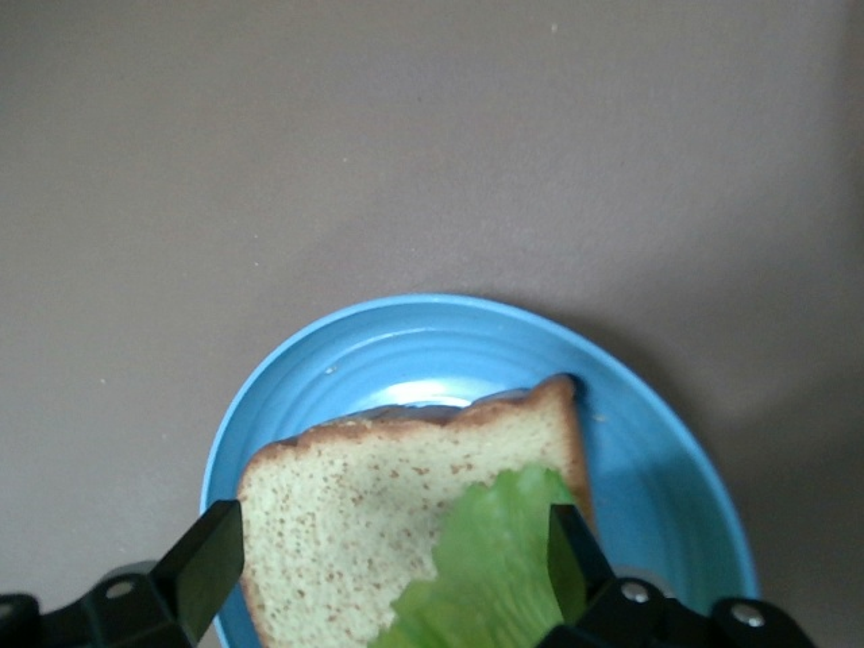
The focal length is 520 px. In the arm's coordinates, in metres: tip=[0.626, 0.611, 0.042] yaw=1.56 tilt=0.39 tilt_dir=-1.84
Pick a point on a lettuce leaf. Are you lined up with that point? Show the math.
Lettuce leaf: at (490, 597)
Going straight down, the gripper lands at: (422, 497)
Offset right in the picture ~ 0.029 m
Offset up in the picture ~ -0.022 m
Picture right, in the arm's axes = (cos(yaw), sin(yaw)) = (cos(1.56), sin(1.56)) = (0.011, 1.000)
Picture up, in the arm's axes = (-sin(yaw), cos(yaw)) = (-1.000, 0.011)
Move = offset right * picture right + offset up * picture up = 0.029 * (0.011, 1.000) + (-0.022) * (-1.000, 0.011) = (0.022, 0.029) m
Target = tip + move = (0.626, 0.611) + (0.022, 0.029) = (0.648, 0.640) m
Length of the move = sqrt(0.022**2 + 0.029**2) = 0.036 m
Lined up (within 0.02 m)? 0.036 >= 0.02, so no
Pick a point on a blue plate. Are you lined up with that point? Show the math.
Blue plate: at (454, 350)
Going straight down, the gripper lands at: (422, 497)
Offset right in the picture ~ 0.009 m
Offset up in the picture ~ 0.050 m
Picture right, in the arm's axes = (cos(yaw), sin(yaw)) = (cos(1.56), sin(1.56)) = (0.011, 1.000)
Picture up, in the arm's axes = (-sin(yaw), cos(yaw)) = (-1.000, 0.011)
Move = offset right * picture right + offset up * picture up = 0.009 * (0.011, 1.000) + 0.050 * (-1.000, 0.011) = (-0.050, 0.010) m
Target = tip + move = (0.626, 0.611) + (-0.050, 0.010) = (0.576, 0.621) m
Length of the move = sqrt((-0.050)**2 + 0.010**2) = 0.051 m
Lined up (within 0.02 m)? 0.051 >= 0.02, so no
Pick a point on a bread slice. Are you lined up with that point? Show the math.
Bread slice: at (346, 500)
Going straight down, the gripper lands at: (422, 497)
Offset right in the picture ~ -0.030 m
Offset up in the picture ~ -0.004 m
Picture right, in the arm's axes = (cos(yaw), sin(yaw)) = (cos(1.56), sin(1.56)) = (0.011, 1.000)
Picture up, in the arm's axes = (-sin(yaw), cos(yaw)) = (-1.000, 0.011)
Move = offset right * picture right + offset up * picture up = -0.030 * (0.011, 1.000) + (-0.004) * (-1.000, 0.011) = (0.004, -0.030) m
Target = tip + move = (0.626, 0.611) + (0.004, -0.030) = (0.630, 0.581) m
Length of the move = sqrt(0.004**2 + (-0.030)**2) = 0.030 m
Lined up (within 0.02 m)? 0.030 >= 0.02, so no
